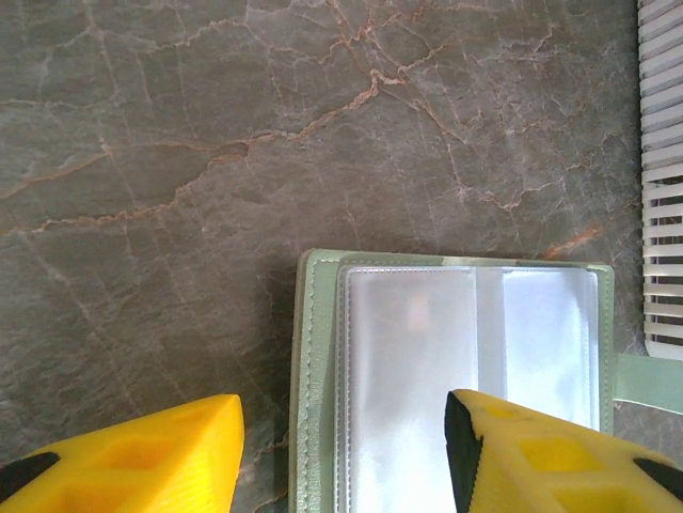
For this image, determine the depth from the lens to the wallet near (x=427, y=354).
about 13.6 cm
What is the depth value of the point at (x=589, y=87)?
about 20.3 cm
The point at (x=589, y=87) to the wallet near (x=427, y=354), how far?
about 16.2 cm
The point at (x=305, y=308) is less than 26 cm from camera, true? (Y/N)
Y
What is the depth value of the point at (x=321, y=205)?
about 13.4 cm
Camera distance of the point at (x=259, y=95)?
about 12.6 cm
